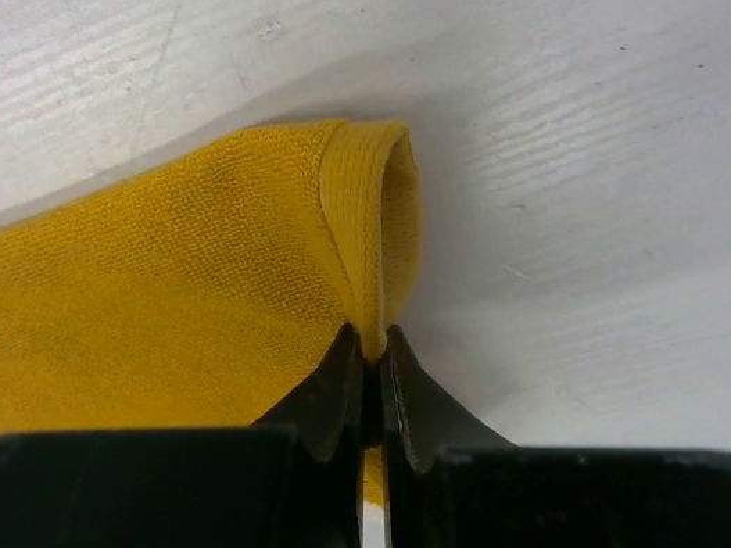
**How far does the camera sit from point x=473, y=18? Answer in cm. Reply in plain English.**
The camera sees point x=473, y=18 at a depth of 12.3 cm.

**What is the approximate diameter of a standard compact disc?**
About 12 centimetres

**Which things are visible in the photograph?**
The photograph shows a yellow cloth, a dark two-fingered gripper and a pale, scuffed surface.

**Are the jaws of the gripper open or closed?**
The gripper's jaws are closed, pinching the item between them.

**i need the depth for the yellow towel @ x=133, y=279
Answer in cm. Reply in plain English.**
The distance from the camera to the yellow towel @ x=133, y=279 is 15.5 cm.

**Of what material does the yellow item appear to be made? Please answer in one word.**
Fabric

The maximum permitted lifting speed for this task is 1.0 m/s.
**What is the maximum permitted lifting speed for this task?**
1.0 m/s

